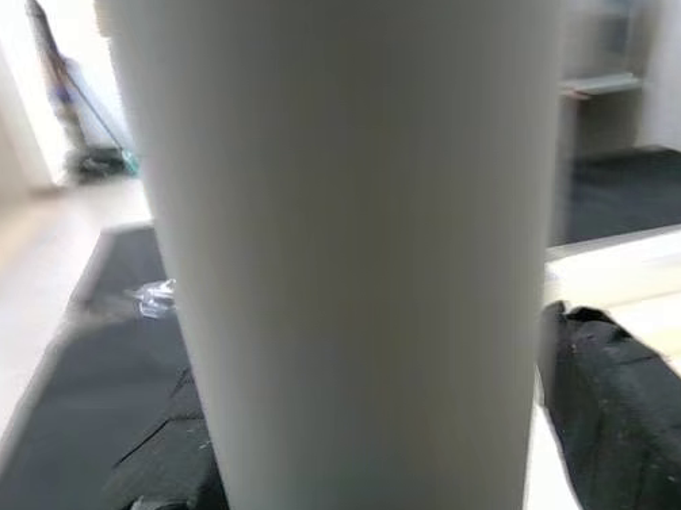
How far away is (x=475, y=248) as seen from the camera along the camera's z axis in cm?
5.0

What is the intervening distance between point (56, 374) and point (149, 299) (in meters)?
0.134

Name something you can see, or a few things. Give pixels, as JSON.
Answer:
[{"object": "leg", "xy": [339, 280]}]

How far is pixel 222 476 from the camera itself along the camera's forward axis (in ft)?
0.200

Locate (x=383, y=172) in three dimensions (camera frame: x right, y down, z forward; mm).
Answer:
(4, -7, 46)

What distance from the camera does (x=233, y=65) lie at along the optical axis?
43mm

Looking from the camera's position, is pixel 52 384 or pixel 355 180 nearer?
pixel 355 180

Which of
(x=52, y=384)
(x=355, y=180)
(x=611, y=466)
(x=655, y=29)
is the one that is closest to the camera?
(x=355, y=180)

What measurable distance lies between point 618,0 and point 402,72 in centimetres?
95.9

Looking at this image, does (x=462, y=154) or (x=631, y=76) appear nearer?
(x=462, y=154)

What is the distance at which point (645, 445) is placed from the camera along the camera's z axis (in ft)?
0.202

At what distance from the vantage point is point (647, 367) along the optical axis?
7.3 cm

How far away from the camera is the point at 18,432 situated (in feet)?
1.346

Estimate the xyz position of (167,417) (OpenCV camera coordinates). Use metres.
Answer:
(-0.023, 0.021, 0.071)

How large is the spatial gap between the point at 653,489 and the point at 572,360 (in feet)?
0.069

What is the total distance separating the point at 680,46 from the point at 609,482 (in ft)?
3.038

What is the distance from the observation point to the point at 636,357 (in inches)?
2.98

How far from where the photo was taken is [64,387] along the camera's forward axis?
1.496 feet
